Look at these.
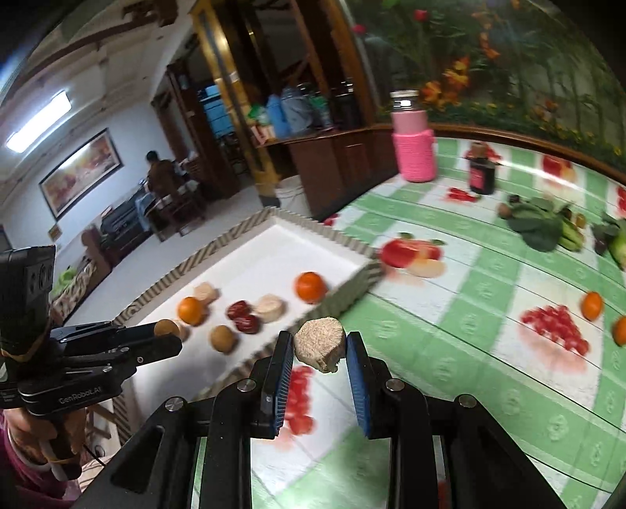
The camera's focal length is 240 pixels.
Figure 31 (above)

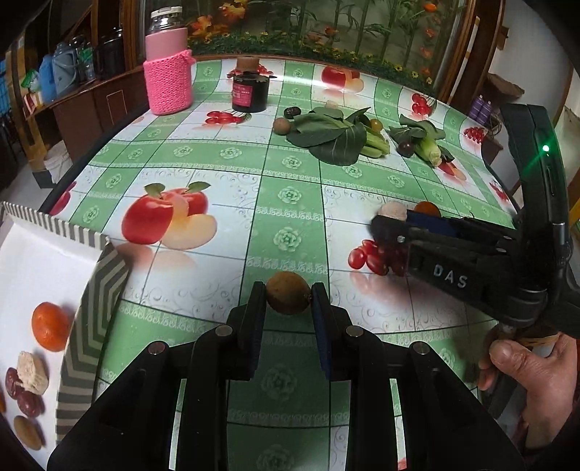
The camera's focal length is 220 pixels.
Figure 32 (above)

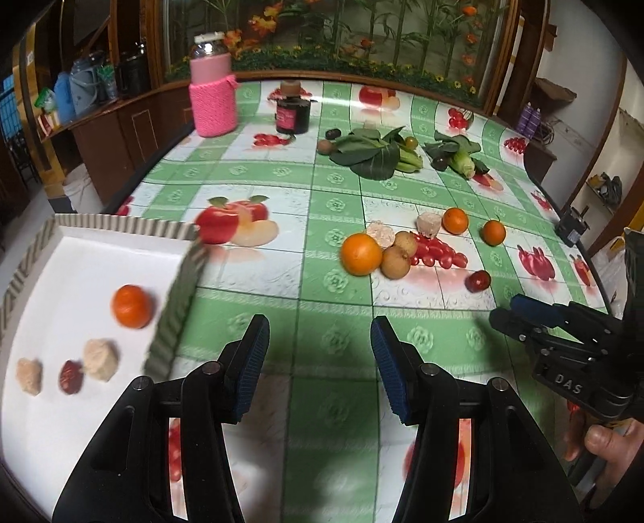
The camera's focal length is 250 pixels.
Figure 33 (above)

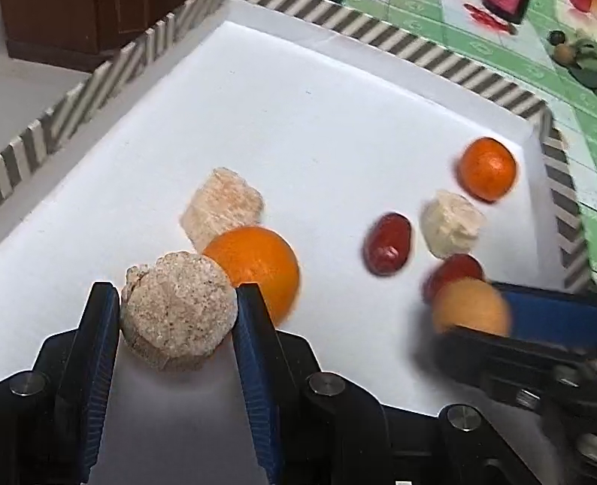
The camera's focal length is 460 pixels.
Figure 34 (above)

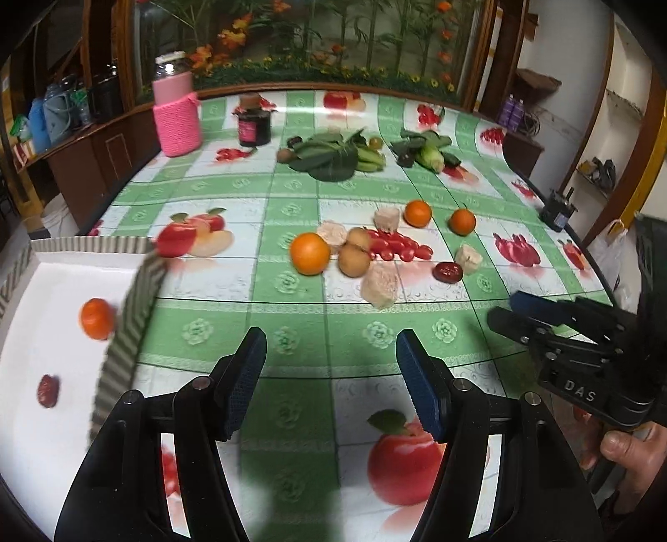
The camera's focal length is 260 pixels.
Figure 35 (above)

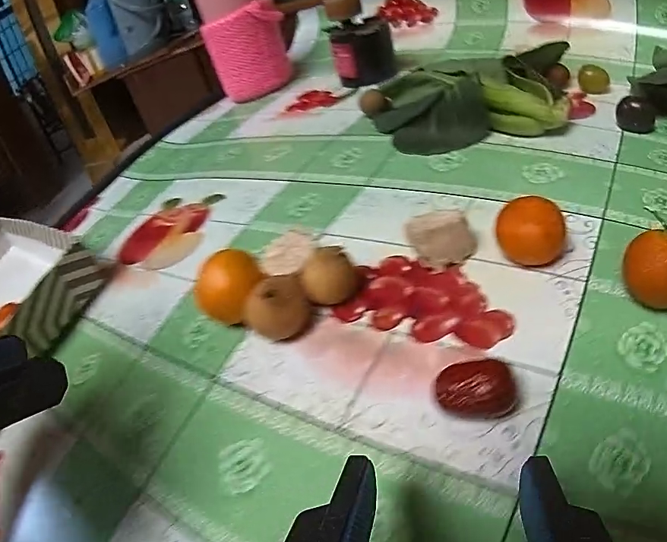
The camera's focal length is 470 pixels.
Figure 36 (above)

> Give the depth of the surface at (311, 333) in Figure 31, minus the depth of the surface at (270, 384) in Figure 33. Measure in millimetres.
-29 millimetres.
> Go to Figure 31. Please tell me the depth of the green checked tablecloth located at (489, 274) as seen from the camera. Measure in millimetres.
Roughly 218 millimetres.
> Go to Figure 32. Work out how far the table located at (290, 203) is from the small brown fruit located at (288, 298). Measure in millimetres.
Roughly 102 millimetres.
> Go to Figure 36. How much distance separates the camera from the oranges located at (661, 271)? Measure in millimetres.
Roughly 139 millimetres.
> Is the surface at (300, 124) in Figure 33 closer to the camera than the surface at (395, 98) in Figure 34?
No.
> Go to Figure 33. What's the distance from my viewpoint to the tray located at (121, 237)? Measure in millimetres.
Roughly 178 millimetres.
